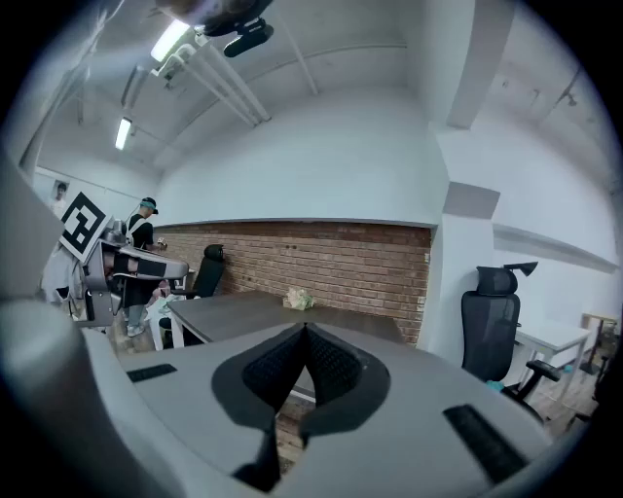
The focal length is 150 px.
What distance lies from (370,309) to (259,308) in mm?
750

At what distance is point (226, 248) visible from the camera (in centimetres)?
152.1

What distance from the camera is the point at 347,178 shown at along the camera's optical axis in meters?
1.009

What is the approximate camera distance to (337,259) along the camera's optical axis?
109.5cm

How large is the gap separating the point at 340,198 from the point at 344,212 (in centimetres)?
11.0

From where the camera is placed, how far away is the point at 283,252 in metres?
1.257

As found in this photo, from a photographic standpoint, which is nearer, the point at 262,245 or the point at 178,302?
the point at 178,302

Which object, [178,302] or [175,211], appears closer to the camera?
[178,302]

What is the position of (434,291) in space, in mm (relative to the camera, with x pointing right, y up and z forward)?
(772, -262, 738)

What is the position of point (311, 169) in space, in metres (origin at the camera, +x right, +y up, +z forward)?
(0.001, 0.658, 1.122)

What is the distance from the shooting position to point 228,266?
57.89 inches

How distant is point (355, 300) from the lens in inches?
39.55

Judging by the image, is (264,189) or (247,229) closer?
(264,189)

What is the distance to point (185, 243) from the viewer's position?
190.5 centimetres

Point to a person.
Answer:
[143,229]

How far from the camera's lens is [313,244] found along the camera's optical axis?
3.852ft

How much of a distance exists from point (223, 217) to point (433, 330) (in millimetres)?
2005

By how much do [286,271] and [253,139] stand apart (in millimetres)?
1611
